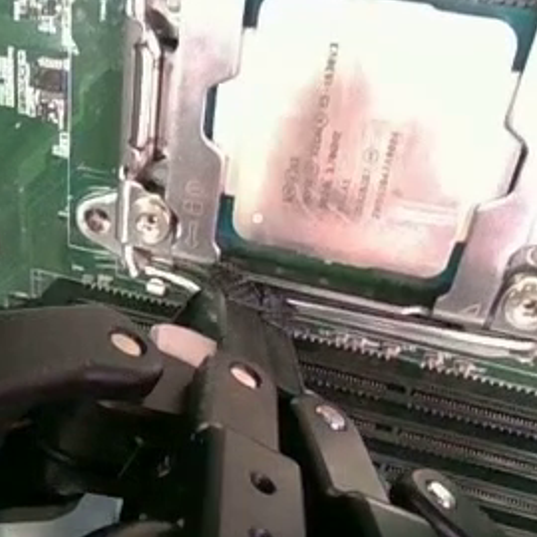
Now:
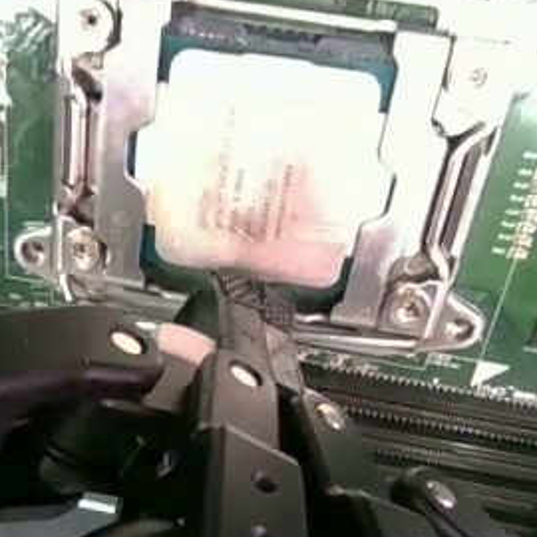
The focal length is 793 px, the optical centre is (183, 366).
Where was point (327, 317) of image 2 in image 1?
[428, 310]
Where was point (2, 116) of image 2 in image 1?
[67, 64]
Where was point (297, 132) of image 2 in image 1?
[408, 91]
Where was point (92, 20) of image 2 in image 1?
out of view
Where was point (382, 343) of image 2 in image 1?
[492, 343]
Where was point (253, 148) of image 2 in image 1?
[353, 109]
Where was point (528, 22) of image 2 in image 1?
out of view
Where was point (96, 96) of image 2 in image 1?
[171, 43]
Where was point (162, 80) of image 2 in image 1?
[248, 25]
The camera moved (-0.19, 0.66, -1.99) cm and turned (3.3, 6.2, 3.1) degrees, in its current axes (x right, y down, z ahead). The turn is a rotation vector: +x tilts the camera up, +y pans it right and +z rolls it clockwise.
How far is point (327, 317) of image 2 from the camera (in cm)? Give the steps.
Same point in image 1: (428, 310)
Lens distortion: small
Corrected for the turn = (428, 310) rotated by (-3.3, -6.2, -3.1) degrees = (334, 346)
Parallax in y = 346 - 317 = 29 px
Pixels from centre = 346 - 366 = -20 px
Depth = (focal length × move down - pixels from centre × move ahead) / parallax = (793 × 0.66 - (-20) × (-1.99)) / 29 = (523.38 - 39.8) / 29 = 483.58 / 29 = 16.7 cm
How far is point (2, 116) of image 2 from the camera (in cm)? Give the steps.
Same point in image 1: (67, 64)
Lens distortion: small
Corrected for the turn = (67, 64) rotated by (-3.3, -6.2, -3.1) degrees = (-34, 118)
Parallax in x = -34 - 2 = -36 px
Pixels from centre = -34 - 183 = -217 px
Depth = (focal length × move right - pixels from centre × move ahead) / parallax = (793 × (-0.19) - (-217) × (-1.99)) / (-36) = (-150.67 - 431.83) / (-36) = -582.5 / (-36) = 16.2 cm
